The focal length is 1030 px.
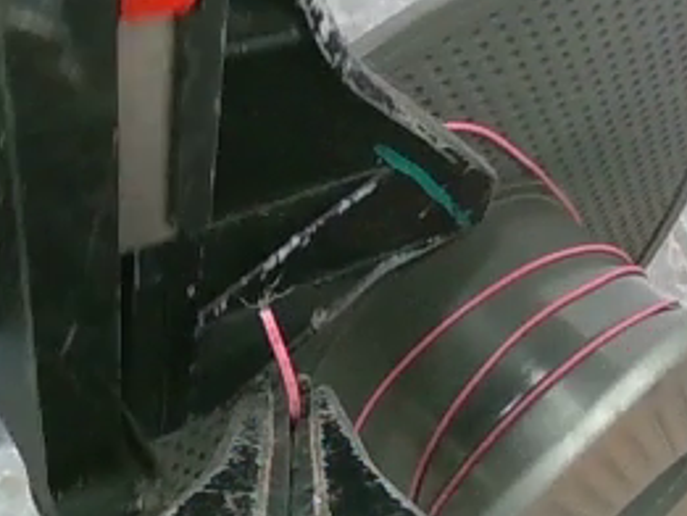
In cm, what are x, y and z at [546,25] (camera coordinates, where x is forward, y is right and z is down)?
(18.4, 3.6, -4.1)

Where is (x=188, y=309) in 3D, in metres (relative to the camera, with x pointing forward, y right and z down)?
(0.128, -0.019, 0.006)

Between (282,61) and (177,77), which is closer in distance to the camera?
(177,77)

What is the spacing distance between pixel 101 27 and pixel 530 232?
5.29 inches

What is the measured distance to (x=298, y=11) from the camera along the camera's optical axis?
12.1 cm

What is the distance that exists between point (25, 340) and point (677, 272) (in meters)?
0.563

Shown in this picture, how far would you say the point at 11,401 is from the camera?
123 millimetres

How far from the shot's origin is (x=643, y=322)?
0.199m

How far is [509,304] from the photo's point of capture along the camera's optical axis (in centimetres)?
19.7

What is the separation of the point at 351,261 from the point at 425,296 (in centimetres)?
3.4

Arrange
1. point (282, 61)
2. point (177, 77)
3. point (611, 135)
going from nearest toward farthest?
point (177, 77), point (282, 61), point (611, 135)

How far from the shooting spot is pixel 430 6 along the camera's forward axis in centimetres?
16.3

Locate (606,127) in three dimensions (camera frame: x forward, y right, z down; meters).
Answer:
(0.221, 0.056, -0.027)

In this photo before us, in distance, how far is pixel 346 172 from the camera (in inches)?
6.02

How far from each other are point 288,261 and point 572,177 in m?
0.092

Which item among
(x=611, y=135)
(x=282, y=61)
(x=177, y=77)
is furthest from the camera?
(x=611, y=135)

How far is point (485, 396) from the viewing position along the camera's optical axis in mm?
190

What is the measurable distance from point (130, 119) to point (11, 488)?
42.6 cm

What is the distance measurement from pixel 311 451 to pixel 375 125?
0.179 feet

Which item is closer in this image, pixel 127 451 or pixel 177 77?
pixel 177 77

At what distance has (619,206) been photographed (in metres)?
0.246

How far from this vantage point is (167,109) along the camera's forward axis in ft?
0.332
